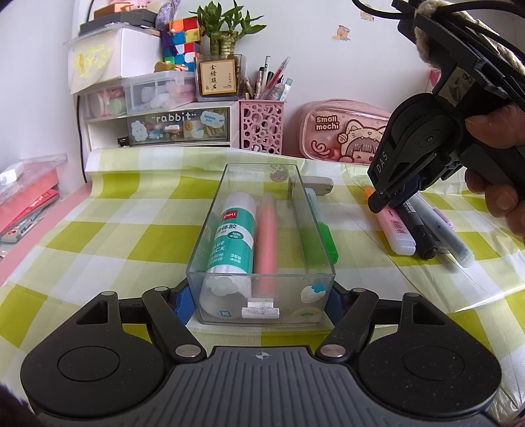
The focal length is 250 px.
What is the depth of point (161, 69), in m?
0.269
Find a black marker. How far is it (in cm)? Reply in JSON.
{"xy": [425, 245], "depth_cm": 18.1}
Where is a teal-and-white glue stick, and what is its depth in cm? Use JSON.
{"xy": [223, 297], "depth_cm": 11.4}
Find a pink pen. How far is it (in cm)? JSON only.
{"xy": [265, 257], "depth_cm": 16.2}
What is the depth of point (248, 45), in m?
0.351
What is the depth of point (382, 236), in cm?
21.6
